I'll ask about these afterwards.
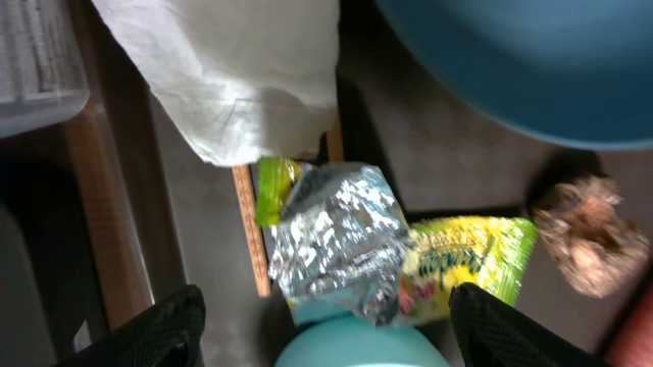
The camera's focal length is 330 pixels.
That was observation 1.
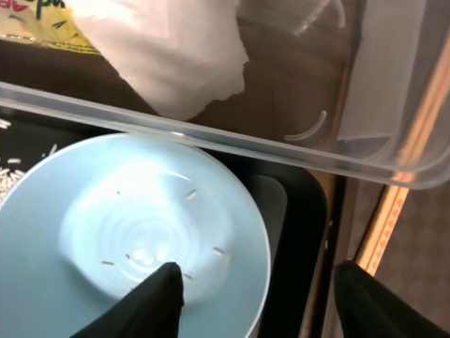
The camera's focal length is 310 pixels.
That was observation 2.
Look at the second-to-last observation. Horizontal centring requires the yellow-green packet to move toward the left.
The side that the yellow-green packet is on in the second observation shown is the left.
